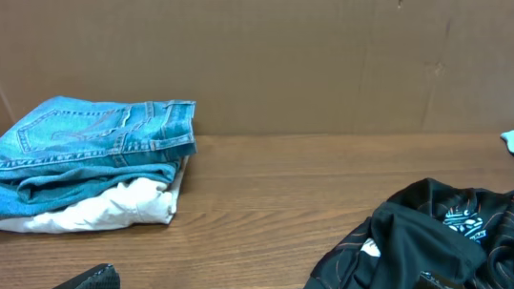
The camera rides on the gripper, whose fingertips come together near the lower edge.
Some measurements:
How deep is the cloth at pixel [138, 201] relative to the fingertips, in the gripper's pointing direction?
229 millimeters.
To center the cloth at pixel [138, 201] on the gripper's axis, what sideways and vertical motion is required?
147 millimeters to the left; 111 millimeters down.
